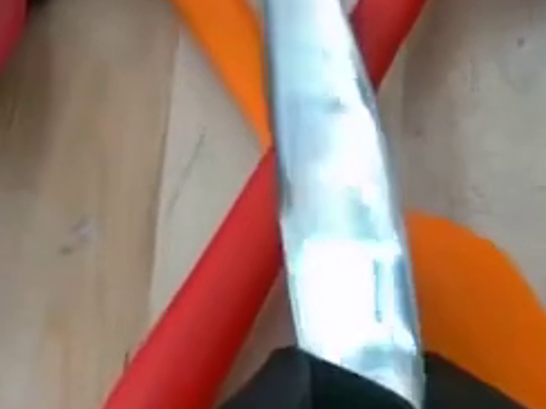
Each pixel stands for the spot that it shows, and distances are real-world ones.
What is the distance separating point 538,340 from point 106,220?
0.082m

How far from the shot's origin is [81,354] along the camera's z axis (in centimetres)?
13.5

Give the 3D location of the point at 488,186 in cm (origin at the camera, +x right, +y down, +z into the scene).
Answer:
(3.9, -0.3, 12.9)

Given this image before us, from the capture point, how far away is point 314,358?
9.5 centimetres

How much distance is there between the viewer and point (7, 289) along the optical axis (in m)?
0.142

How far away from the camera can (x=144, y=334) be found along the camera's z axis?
134 millimetres

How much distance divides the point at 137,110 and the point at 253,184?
0.039 metres

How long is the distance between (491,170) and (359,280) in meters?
0.046

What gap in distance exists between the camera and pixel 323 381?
0.308 feet

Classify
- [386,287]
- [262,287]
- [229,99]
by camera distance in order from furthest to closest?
[229,99], [262,287], [386,287]

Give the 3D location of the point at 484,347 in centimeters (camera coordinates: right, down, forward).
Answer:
(3.3, 2.2, 11.0)

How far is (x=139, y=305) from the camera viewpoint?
0.446ft

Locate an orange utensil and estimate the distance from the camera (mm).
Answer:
[511, 329], 111 mm

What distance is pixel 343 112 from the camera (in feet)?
0.345

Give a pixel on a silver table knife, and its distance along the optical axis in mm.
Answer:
[321,182], 103 mm

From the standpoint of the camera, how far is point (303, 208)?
0.336ft

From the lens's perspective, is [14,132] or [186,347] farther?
[14,132]

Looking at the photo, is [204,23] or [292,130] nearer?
[292,130]

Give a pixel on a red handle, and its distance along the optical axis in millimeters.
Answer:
[220,271], 116 millimeters
